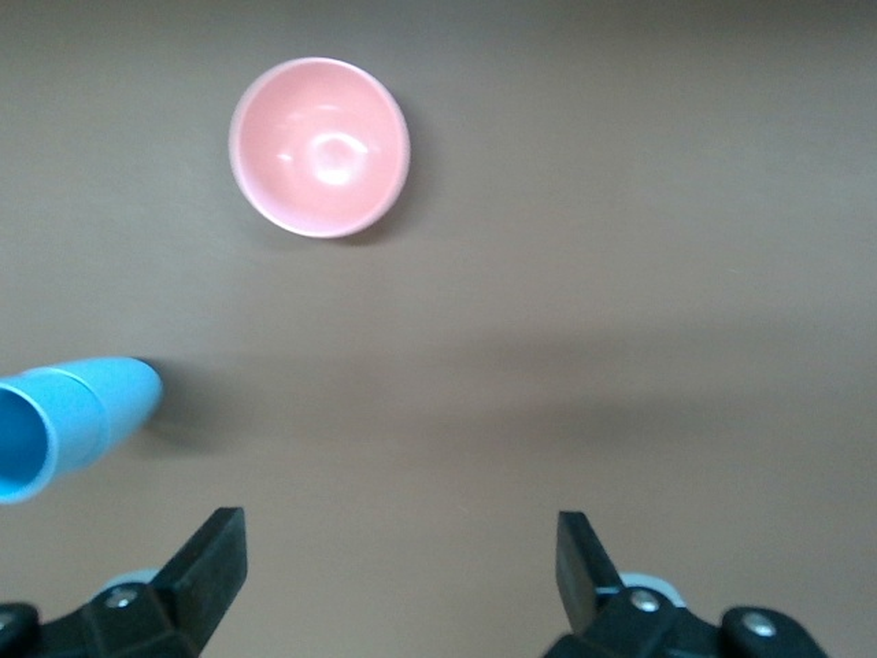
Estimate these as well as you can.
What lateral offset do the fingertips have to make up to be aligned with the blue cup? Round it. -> 0.24 metres to the left
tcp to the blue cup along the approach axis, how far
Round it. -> 0.19 metres
